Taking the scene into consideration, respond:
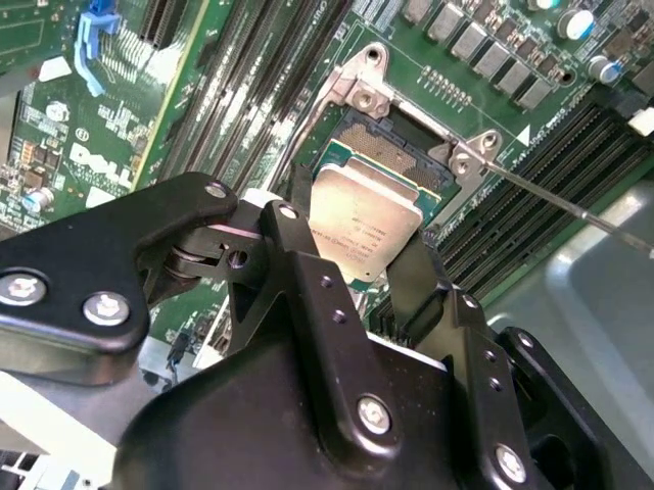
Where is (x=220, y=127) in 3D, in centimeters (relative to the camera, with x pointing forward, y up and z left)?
(15.6, 4.5, 4.1)

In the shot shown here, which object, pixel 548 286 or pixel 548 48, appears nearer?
pixel 548 48

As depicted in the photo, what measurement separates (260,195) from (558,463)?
0.101m

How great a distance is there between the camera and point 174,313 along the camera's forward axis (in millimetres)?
220

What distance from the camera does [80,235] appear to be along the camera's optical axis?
0.228 feet

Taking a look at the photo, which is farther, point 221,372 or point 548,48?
point 548,48

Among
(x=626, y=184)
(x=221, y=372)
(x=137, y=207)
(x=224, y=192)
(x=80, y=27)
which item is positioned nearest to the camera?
(x=221, y=372)

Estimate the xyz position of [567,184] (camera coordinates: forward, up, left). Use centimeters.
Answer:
(16.3, 2.4, -9.8)

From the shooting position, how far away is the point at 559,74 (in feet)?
0.462

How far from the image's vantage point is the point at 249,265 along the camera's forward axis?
0.347ft

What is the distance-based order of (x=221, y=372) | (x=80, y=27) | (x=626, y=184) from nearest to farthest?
(x=221, y=372)
(x=80, y=27)
(x=626, y=184)

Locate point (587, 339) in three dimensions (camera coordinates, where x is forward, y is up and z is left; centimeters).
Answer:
(15.6, -3.8, -10.2)

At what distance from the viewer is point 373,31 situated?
13.7 cm

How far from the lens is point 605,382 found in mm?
143

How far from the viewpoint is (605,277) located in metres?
0.163

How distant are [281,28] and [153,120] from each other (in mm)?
63

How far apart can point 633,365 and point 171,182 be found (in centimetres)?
16.0

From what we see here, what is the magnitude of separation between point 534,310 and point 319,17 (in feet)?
0.499

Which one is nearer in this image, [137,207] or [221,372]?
[221,372]

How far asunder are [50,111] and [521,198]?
192mm

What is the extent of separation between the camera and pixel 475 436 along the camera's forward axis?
2.74 inches

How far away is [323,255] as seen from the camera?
15.5 cm

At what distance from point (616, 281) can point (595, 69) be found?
0.081 metres
